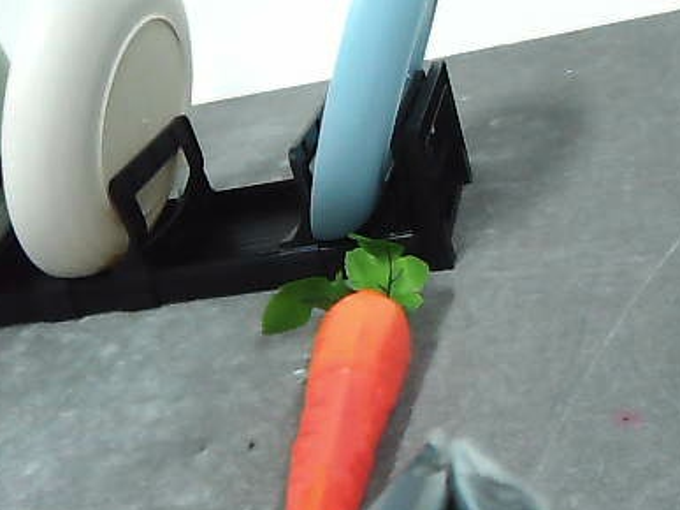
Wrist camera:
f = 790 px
wrist cam up-down from the tool axis to the plate at (99, 80) (centimeters)	up by 3
finger-to-carrot at (361, 347) gap (centimeters)	19
sensor-to-plate at (99, 80) distance (centimeters)	39
the plate at (99, 80) left-right offset from the gripper axis (centimeters)	left by 17
